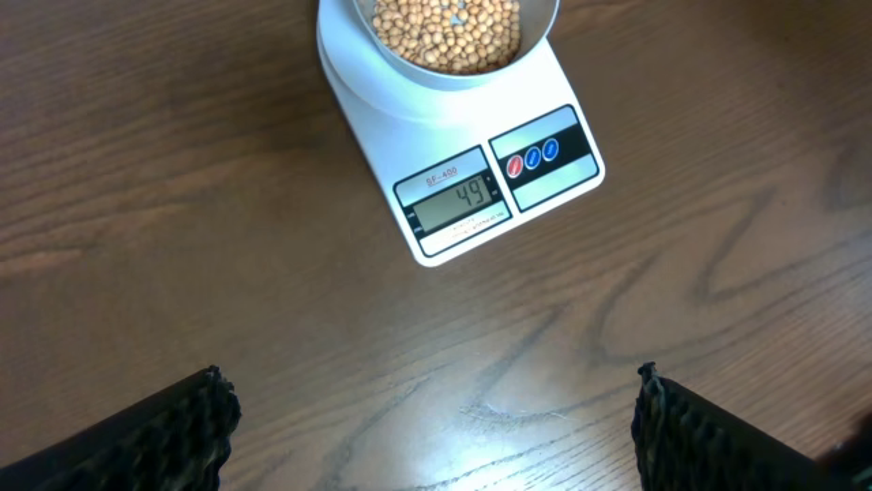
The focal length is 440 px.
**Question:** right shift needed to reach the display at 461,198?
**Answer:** yes

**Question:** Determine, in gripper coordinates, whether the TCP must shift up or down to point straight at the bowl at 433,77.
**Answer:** up

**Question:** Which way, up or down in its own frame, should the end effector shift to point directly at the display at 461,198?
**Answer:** down

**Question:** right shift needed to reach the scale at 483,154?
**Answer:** yes

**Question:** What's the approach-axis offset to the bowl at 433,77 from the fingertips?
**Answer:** around 189 millimetres

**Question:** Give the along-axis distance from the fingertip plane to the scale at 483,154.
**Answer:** around 230 millimetres

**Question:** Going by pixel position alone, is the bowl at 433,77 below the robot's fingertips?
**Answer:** no

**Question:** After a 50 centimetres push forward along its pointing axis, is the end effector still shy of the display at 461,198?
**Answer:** no

